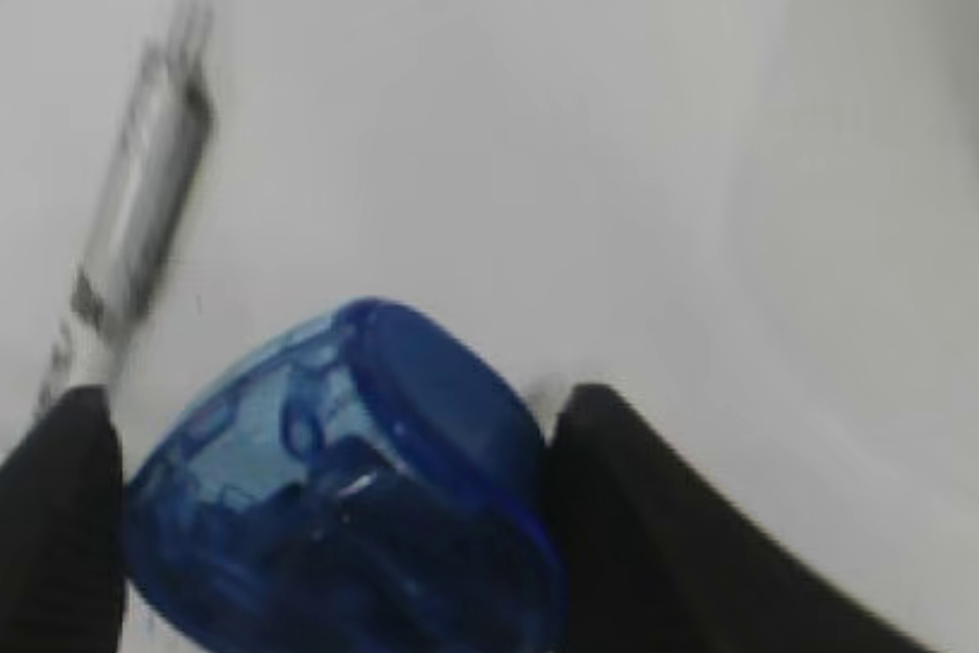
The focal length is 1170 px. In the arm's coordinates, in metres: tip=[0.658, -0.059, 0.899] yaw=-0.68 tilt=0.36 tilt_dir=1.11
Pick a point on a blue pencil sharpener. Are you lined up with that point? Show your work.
Blue pencil sharpener: pixel (346, 505)
Going straight down, the gripper lands at: (332, 419)
Offset right in the picture ≈ 0.003 m
Offset up in the picture ≈ -0.002 m
Picture right, in the arm's axes = (cos(yaw), sin(yaw)) = (cos(-0.68), sin(-0.68)) = (0.778, -0.629)
Picture up, in the arm's axes = (-sin(yaw), cos(yaw)) = (0.629, 0.778)
Move = offset right * picture right + offset up * picture up = 0.003 * (0.778, -0.629) + (-0.002) * (0.629, 0.778) = (0.001, -0.003) m
Goal = tip + move = (0.658, -0.059) + (0.001, -0.003) = (0.659, -0.062) m
Length of the move = sqrt(0.001^2 + (-0.003)^2) = 0.003 m
Lined up (within 0.02 m)? 0.003 < 0.02, so yes
